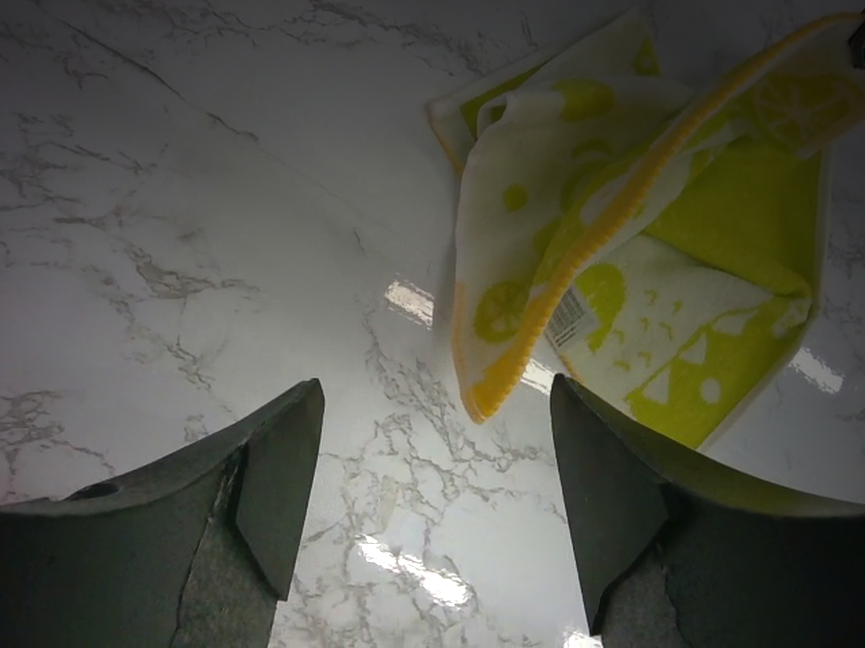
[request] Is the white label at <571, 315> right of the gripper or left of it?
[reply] right
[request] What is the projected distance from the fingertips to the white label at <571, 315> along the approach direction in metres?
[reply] around 0.100 m
